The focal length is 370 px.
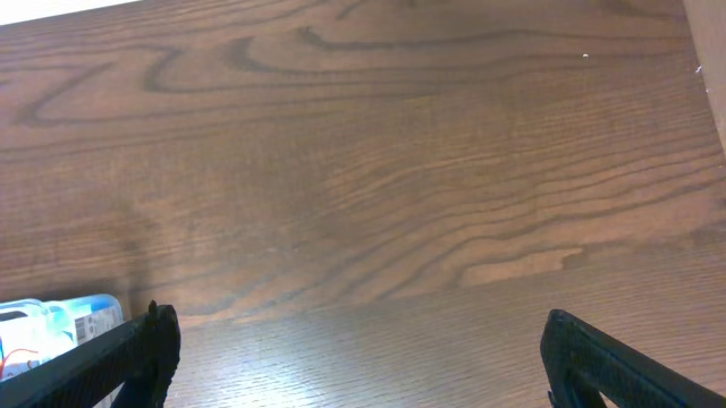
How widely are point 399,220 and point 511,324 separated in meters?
0.14

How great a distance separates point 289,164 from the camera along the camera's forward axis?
0.37m

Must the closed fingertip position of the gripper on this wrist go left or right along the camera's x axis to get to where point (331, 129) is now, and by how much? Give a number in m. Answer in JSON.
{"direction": "left", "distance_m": 0.028}

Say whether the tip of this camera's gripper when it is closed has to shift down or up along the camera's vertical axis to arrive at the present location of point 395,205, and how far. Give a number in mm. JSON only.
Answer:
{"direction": "up", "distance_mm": 32}

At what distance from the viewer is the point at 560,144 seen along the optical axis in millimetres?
358

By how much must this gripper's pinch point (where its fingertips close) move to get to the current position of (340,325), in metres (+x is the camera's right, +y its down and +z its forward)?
(-0.018, 0.084, 0.258)

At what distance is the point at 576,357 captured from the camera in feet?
0.25

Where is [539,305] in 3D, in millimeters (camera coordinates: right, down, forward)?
(170, 98, 346)

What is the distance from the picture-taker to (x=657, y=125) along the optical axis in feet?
1.17

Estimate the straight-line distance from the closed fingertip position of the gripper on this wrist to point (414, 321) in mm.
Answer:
272

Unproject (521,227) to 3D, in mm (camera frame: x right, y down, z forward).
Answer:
(155, 24, 353)

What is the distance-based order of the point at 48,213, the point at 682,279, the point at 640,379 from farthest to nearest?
the point at 48,213, the point at 682,279, the point at 640,379

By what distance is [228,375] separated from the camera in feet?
1.16

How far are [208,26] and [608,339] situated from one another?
0.43 m

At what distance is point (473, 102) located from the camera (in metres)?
0.36

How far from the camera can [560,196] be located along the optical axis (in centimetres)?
35.4

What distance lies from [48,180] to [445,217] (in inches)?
16.12

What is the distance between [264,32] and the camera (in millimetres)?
382

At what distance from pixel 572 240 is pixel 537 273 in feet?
0.15

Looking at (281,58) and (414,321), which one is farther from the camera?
(281,58)

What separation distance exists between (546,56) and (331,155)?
0.24 meters

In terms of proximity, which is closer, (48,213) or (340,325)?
(340,325)

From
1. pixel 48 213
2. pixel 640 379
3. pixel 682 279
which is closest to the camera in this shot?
pixel 640 379

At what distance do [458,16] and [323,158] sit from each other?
20.0 centimetres

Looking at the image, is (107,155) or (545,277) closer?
(545,277)

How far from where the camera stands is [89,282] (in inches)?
14.50

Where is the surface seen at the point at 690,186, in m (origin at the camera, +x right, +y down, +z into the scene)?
(0.316, -0.015, 0.349)
